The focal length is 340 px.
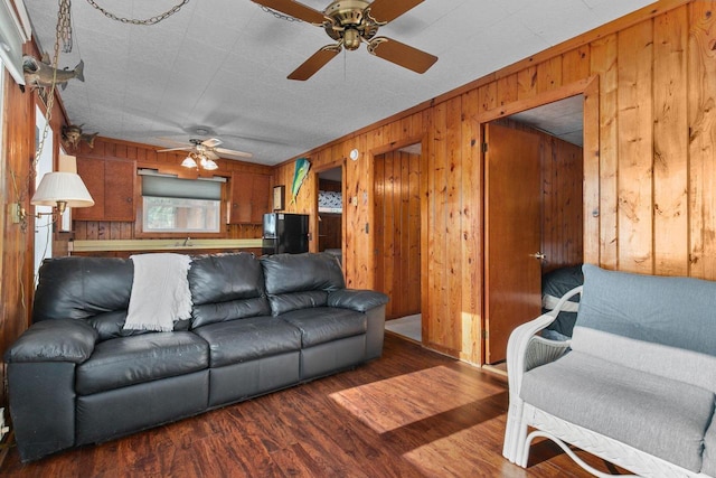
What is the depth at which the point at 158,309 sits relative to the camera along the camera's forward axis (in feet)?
7.94

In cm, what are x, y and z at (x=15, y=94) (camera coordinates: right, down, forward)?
(-204, -86, 204)

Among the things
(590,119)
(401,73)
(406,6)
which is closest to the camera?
(406,6)

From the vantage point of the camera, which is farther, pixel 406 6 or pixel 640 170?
pixel 640 170

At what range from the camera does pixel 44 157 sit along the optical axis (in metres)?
3.32

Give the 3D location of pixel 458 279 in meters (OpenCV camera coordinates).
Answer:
(0.95, 0.38, 3.27)

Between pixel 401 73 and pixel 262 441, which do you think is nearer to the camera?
pixel 262 441

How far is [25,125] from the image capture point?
2.24 m

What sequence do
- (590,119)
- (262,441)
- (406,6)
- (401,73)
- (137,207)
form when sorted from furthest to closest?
(137,207) > (401,73) > (590,119) > (262,441) > (406,6)

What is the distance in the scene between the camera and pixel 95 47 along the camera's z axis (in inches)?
99.4

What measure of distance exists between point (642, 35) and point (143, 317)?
12.1 feet

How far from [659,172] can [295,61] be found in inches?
102

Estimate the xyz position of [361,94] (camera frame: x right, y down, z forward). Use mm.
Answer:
(38, -1413, 3369)

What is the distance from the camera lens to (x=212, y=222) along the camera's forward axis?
6.14 metres

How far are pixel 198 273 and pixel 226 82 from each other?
173 cm

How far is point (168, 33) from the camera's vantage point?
234cm

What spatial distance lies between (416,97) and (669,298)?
2.62 m

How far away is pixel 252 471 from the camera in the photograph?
1684 millimetres

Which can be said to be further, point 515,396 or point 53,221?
point 53,221

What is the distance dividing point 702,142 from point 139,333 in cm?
361

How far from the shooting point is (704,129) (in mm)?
1899

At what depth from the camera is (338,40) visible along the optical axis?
187 centimetres

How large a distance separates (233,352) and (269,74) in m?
2.25
